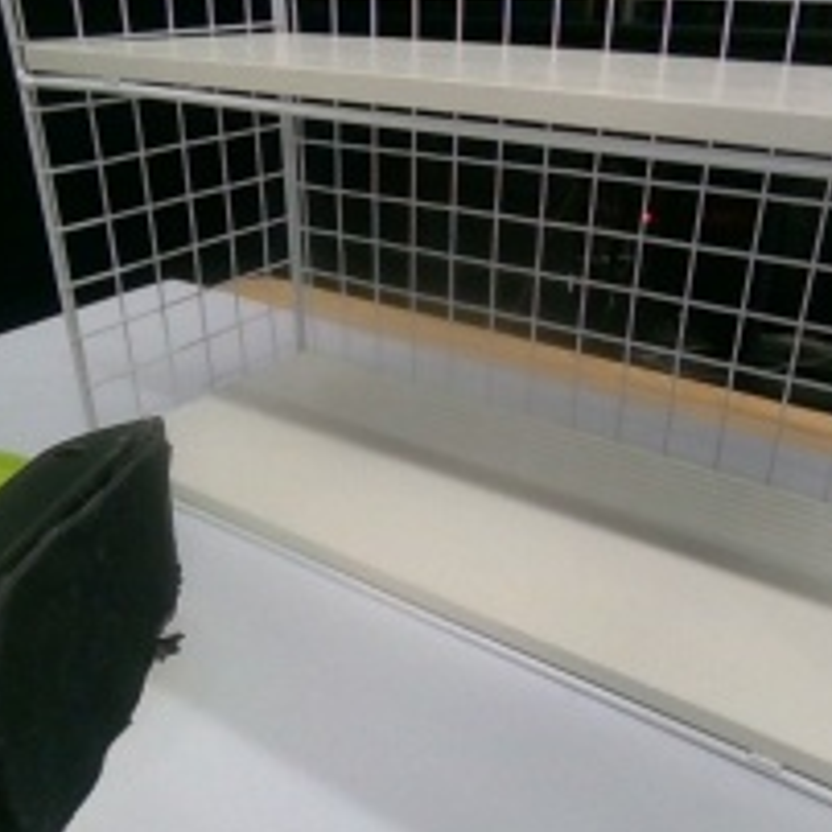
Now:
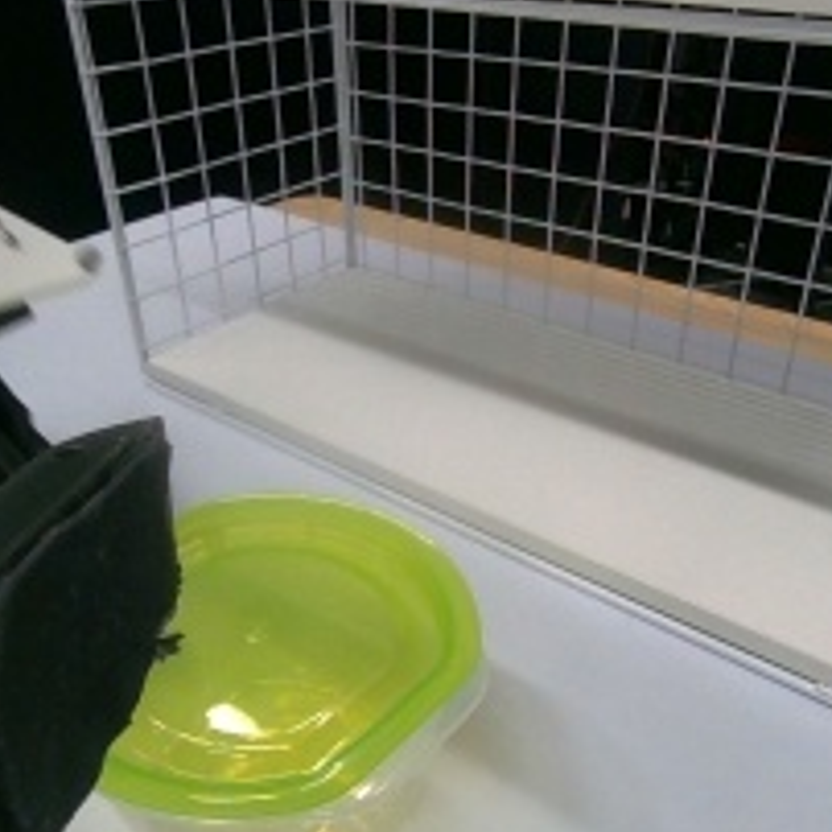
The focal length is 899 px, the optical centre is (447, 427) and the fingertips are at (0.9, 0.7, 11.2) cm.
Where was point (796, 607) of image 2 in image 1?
[732, 678]
